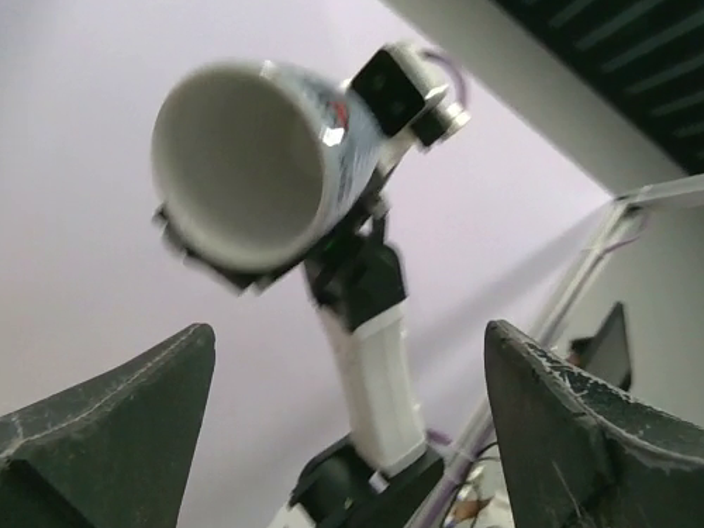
**Camera-to-pixel column 54, row 517 range, in inches? Number only.**
3.0

**Work out which of pixel column 282, row 227 and pixel column 351, row 14 is closer to the camera.**
pixel column 282, row 227

**Pixel column 548, row 458 nearer to the lens than pixel column 483, row 21?**
yes

**Tell me the distance from the viewpoint to pixel column 227, row 79. I need it in inches. Number only.**
6.9

**Tell me the distance between pixel column 54, row 517 and pixel column 351, row 14. I need it in inches. Number only.**
32.4

**What's the distance from my viewpoint to pixel column 645, row 165, in inches? Number only.**
124.4

**Give the 3D distance separating pixel column 483, row 21 and pixel column 227, row 79. I need it in inches. Number only.**
124.4

